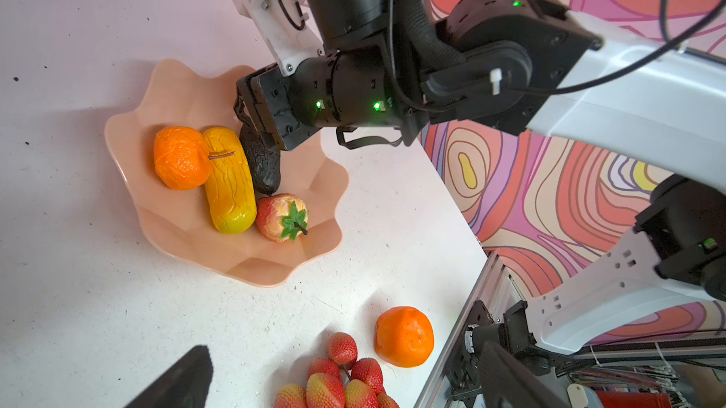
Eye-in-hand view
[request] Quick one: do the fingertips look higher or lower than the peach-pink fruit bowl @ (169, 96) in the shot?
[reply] The fingertips are lower in the shot.
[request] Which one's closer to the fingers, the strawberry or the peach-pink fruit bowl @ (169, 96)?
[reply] When the strawberry and the peach-pink fruit bowl are compared by distance to the fingertips, the closer is the strawberry.
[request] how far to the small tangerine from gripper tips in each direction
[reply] The three-part move needed to put the fingertips on the small tangerine is 5.7 inches to the left, 0.6 inches up and 7.3 inches forward.
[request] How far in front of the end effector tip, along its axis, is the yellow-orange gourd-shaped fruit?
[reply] In the gripper's forward direction, the gap from the tips to the yellow-orange gourd-shaped fruit measures 8.2 inches.
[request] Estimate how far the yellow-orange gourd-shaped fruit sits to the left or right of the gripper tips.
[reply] The side offset from the fingertips to the yellow-orange gourd-shaped fruit works out to 4.5 inches to the left.
